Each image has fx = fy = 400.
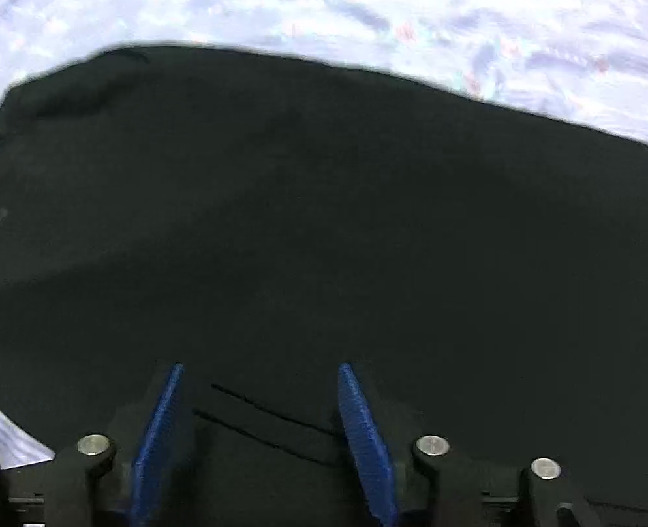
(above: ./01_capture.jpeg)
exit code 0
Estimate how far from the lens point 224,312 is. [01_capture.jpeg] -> 17.2 cm.
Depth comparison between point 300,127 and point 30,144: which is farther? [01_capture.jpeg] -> Point 30,144.
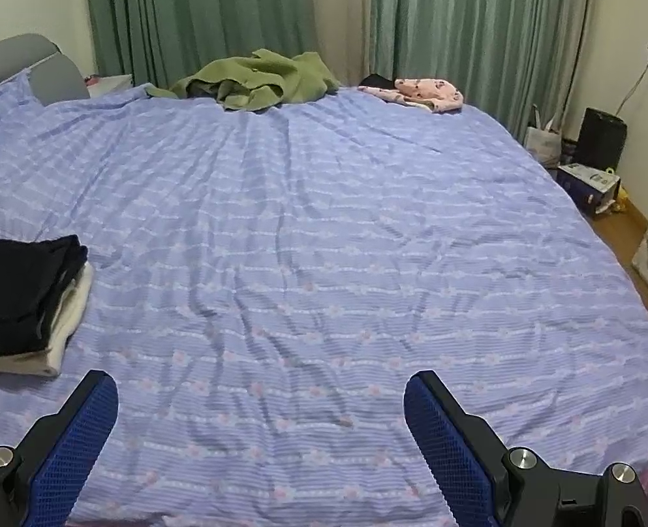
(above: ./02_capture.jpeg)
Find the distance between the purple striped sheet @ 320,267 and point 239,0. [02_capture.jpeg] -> 205.2 cm.
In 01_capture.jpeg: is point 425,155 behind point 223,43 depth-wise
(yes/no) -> No.
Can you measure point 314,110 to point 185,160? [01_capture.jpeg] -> 8.0 cm.
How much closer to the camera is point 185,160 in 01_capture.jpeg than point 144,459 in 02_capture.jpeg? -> 21.8 cm.
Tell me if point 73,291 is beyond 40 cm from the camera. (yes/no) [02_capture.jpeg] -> Yes.
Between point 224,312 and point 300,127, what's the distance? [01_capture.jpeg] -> 11.2 cm.
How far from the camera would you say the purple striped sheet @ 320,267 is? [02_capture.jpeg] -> 73.2 cm.
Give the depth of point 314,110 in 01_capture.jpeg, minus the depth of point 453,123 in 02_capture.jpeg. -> -120.9 cm.
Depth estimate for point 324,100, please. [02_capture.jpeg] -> 146.7 cm.
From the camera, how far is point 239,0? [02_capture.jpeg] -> 198.3 cm.
